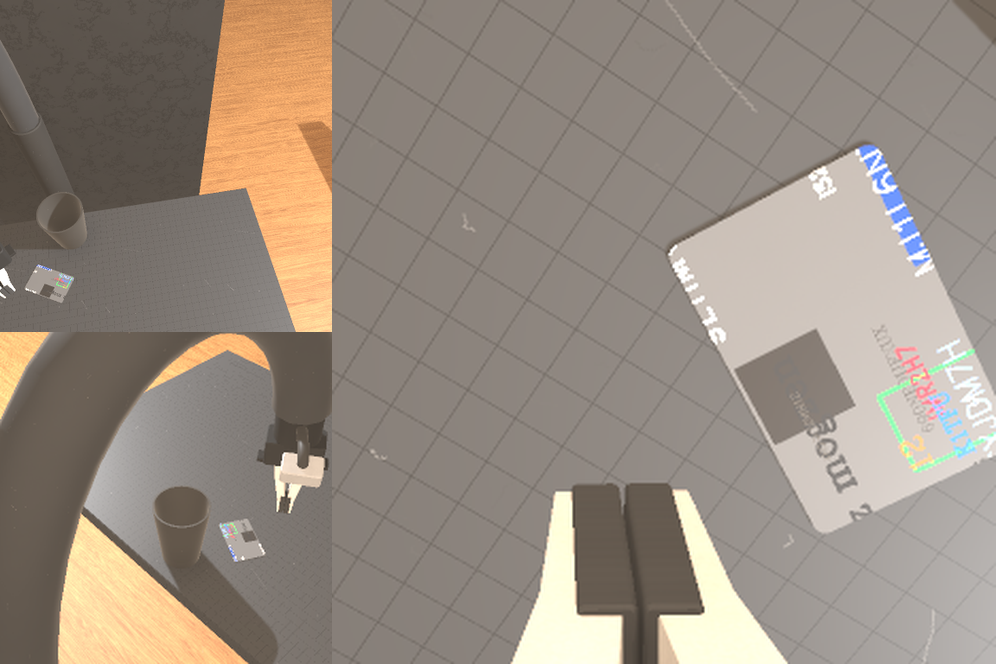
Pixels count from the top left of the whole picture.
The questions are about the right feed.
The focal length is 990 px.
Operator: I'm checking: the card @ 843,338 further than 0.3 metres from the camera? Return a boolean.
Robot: False
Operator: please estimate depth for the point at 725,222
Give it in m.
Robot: 0.234 metres.
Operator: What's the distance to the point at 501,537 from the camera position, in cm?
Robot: 25.7 centimetres.
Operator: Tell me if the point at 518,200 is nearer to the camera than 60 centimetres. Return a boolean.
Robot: True
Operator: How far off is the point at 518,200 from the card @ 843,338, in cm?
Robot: 8.5 centimetres.
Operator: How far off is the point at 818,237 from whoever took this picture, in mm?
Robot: 237 millimetres.
